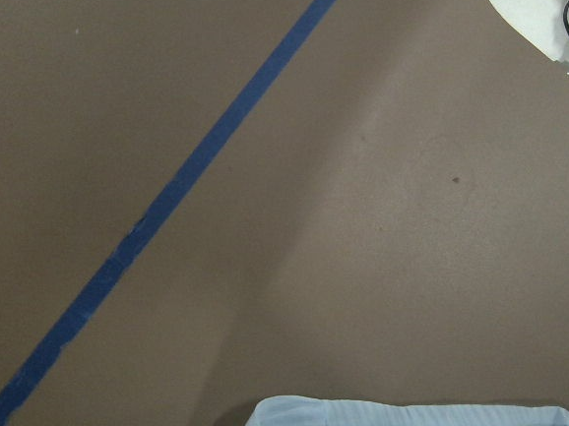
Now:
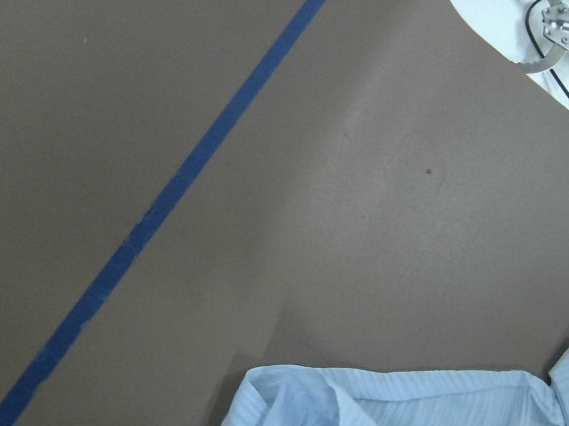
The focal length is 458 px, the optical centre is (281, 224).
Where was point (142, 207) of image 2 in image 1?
[133, 215]
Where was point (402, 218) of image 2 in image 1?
[424, 232]
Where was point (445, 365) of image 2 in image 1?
[470, 399]
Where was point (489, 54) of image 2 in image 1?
[526, 50]
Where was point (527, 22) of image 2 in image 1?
[565, 17]
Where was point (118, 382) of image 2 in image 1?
[100, 411]
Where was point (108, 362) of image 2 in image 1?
[90, 389]
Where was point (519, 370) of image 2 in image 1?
[554, 406]
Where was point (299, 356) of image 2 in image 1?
[305, 386]
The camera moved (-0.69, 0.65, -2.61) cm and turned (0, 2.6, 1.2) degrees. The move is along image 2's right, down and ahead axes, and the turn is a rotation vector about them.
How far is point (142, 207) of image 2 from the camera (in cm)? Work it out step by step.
In image 1: (133, 215)
Lens distortion: small
With the camera's turn undone = (133, 215) rotated by (0, -2.6, -1.2) degrees = (110, 218)
Disparity in x = 110 - 142 = -32 px
Pixels from centre = 110 - 281 = -171 px
Depth = (focal length * move right - pixels from centre * move ahead) / disparity = (458 * (-0.69) - (-171) * (-2.61)) / (-32) = (-316.02 - 446.31) / (-32) = -762.33 / (-32) = 23.8 cm
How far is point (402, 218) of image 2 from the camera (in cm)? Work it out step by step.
In image 1: (424, 232)
Lens distortion: small
With the camera's turn undone = (424, 232) rotated by (0, -2.6, -1.2) degrees = (402, 229)
Disparity in y = 229 - 218 = 11 px
Pixels from centre = 229 - 224 = 5 px
Depth = (focal length * move down - pixels from centre * move ahead) / disparity = (458 * 0.65 - 5 * (-2.61)) / 11 = (297.7 - (-13.05)) / 11 = 310.75 / 11 = 28.2 cm
